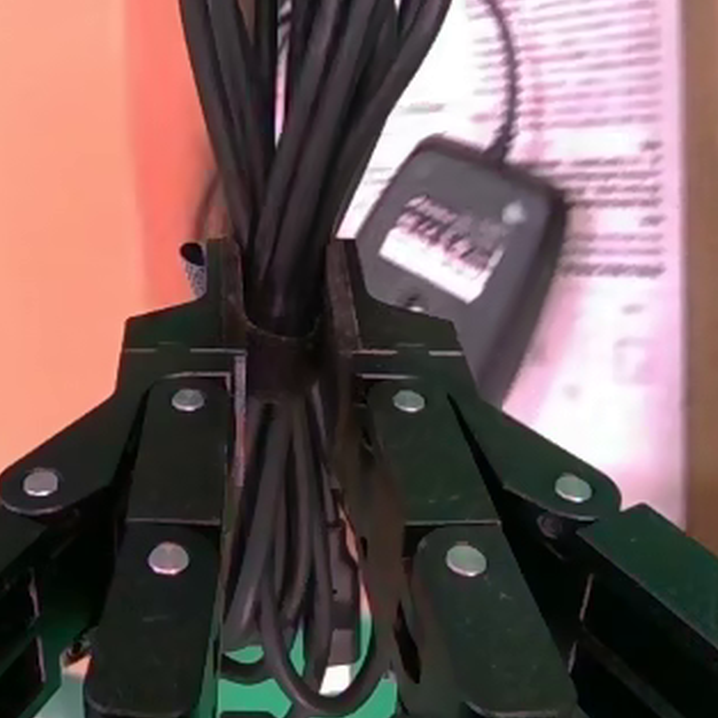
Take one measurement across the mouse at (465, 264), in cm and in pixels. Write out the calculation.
Physical size ≈ 5.5 cm
Edges: (366, 219), (543, 300)
Apparent size = √((543 - 366)² + (300 - 219)²) = 195 px
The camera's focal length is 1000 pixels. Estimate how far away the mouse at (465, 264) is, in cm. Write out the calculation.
Depth = focal length · physical size / apparent size = 1000 · 5.5 / 195 = 28.2 cm
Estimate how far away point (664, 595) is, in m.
0.093
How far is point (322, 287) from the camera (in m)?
0.157
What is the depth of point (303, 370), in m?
0.157
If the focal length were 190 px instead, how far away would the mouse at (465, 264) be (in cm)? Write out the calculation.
Depth = focal length · physical size / apparent size = 190 · 5.5 / 195 = 5.4 cm
